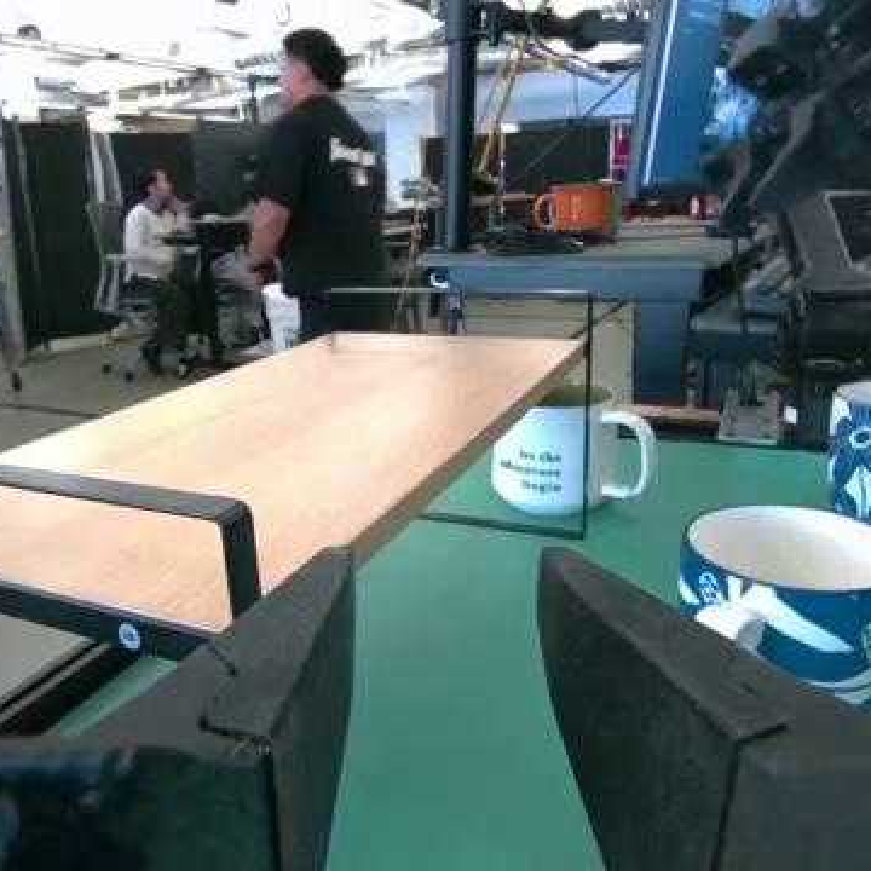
Operator: To point the jaws dead-on at the dark blue glazed mug located at (x=814, y=593), how much should they move horizontally and vertically in the gripper's own frame? I need it in cm. A rough figure will do.
Robot: 14 right, 9 down
Operator: From the fingertips, how far forward (along the gripper axis) is the dark blue glazed mug located at (x=814, y=593)? I need it in cm. A rough figure will do.
Robot: 14
